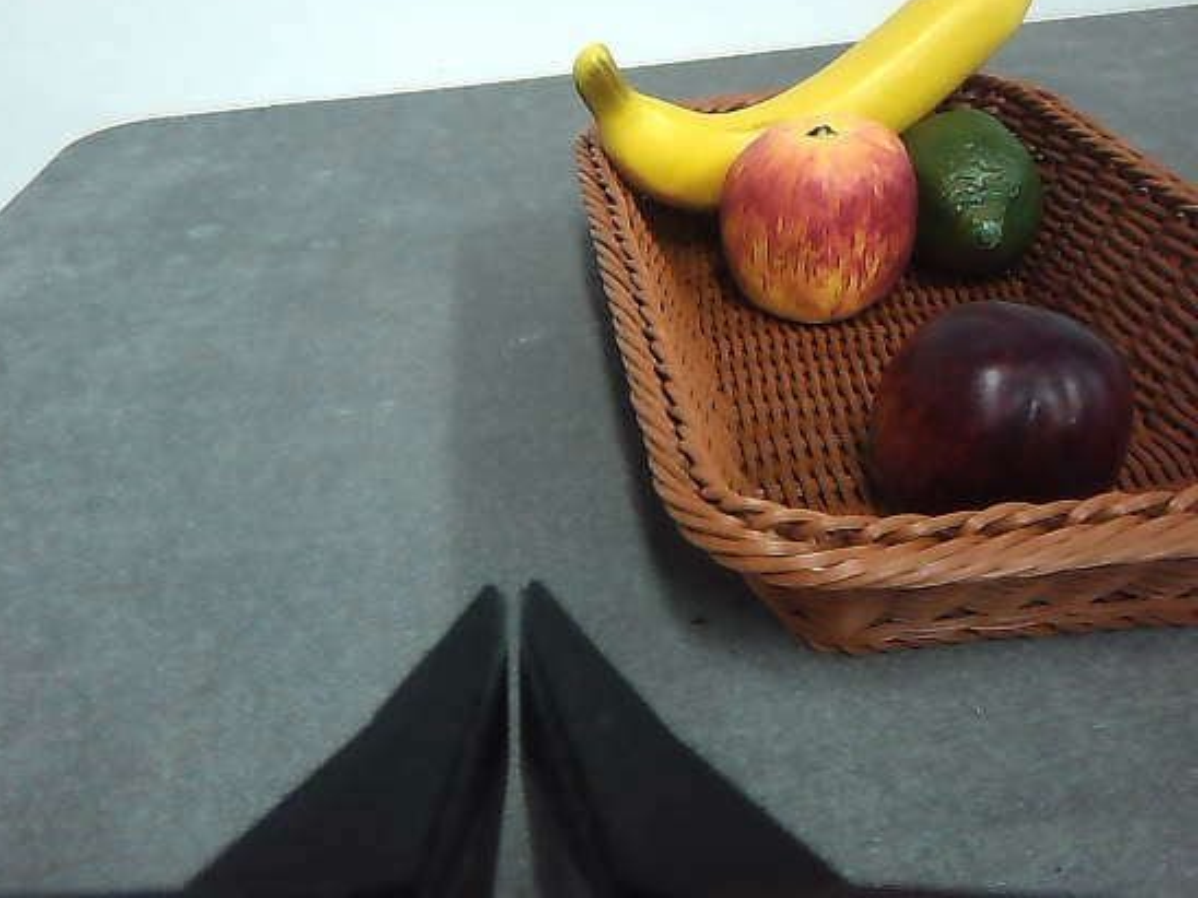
Which direction, right or left, would you tug the dark purple-maroon plum to get it nearer the middle of the image?
A. right
B. left
Answer: B
If this were one lens of a stereo pair, which would show the larger disparity between left and right images: the banana or the dark purple-maroon plum?
A. the dark purple-maroon plum
B. the banana
Answer: A
Rotate the picture so its left edge becomes the top. Is the green fruit at (976, 175) now above or below the banana?
A. below
B. above
Answer: A
Which fits the blank to make this true, closer to or farther from: 'the banana is ___ the camera than the dark purple-maroon plum'?
A. closer to
B. farther from
Answer: B
After turning this image a quarter turn clockwise, is the banana above or below the green fruit at (976, 175)?
A. below
B. above
Answer: B
If the wrist camera were rolled a full turn about its viewing axis before the shot, which side of the dark purple-maroon plum would the red-and-yellow apple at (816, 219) appear on, left or right?
A. right
B. left
Answer: B
